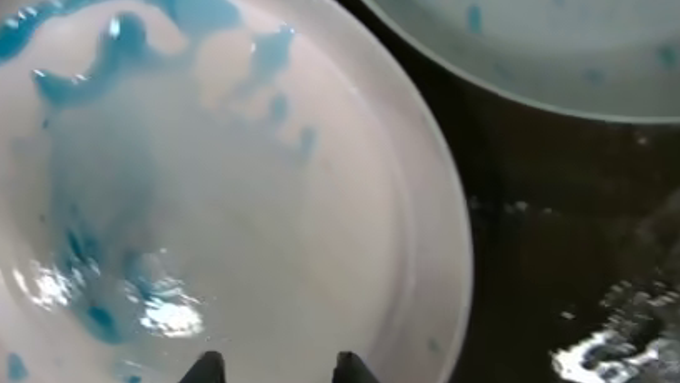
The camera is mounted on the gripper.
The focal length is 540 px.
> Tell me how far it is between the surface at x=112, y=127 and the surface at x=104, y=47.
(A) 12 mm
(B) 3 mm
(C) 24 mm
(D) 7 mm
(C) 24 mm
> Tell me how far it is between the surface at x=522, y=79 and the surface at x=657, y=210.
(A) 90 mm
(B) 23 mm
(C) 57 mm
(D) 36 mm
(C) 57 mm
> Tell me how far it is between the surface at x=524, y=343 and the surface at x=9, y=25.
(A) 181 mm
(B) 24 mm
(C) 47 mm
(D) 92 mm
(A) 181 mm
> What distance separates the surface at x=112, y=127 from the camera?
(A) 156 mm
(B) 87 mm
(A) 156 mm
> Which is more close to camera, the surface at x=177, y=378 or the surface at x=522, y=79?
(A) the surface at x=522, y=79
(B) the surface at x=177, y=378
(A) the surface at x=522, y=79
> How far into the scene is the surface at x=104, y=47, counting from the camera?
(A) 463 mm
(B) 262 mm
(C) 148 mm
(C) 148 mm
